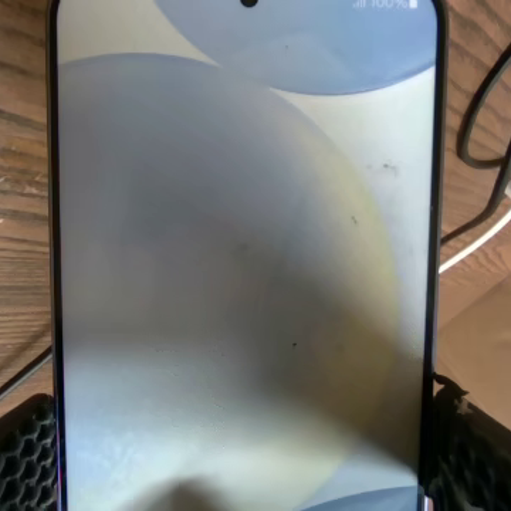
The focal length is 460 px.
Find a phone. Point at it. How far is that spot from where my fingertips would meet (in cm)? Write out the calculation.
Where the fingertips would meet: at (220, 419), depth: about 9.5 cm
Phone: at (244, 108), depth: about 7.9 cm
Ahead = object depth - fingertip depth = 7.9 - 9.5 = -1.6 cm
Right of the fingertips: about 0.4 cm
Down from the fingertips: about -5.9 cm
Total distance = sqrt(ahead^2 + right^2 + down^2) = sqrt((-1.6)^2 + 0.4^2 + (-5.9)^2) = 6.1 cm
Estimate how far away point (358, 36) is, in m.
0.078
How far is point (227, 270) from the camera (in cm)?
8.4
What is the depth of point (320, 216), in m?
0.084
